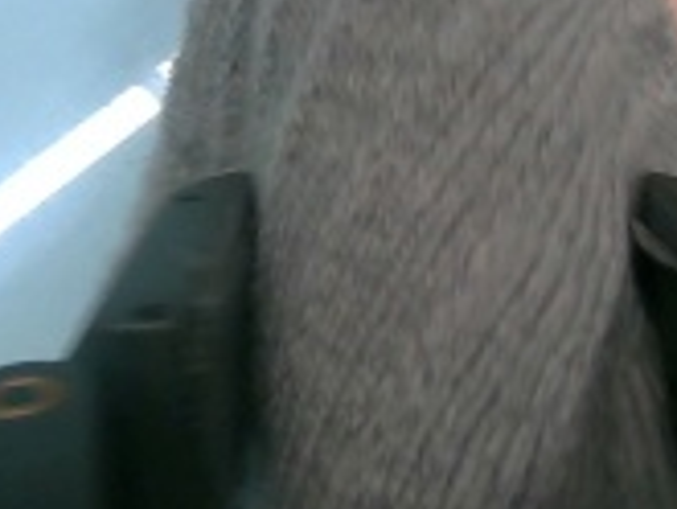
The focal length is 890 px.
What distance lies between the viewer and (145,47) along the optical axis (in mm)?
159

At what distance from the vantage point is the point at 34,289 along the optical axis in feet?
0.501

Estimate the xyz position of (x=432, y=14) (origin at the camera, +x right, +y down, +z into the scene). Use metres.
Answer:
(0.011, -0.028, 0.103)

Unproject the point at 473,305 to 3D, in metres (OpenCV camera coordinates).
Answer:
(0.014, 0.005, 0.089)

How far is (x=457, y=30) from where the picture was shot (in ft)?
0.334

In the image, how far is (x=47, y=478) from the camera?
0.214 ft

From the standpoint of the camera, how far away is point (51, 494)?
0.209 feet

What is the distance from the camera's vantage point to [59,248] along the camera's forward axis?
0.504 feet

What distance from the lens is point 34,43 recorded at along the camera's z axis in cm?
15.9

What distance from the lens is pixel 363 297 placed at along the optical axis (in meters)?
0.092

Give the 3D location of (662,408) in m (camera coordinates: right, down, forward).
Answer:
(0.034, 0.016, 0.090)

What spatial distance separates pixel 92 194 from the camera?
0.155m

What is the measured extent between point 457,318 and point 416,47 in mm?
33
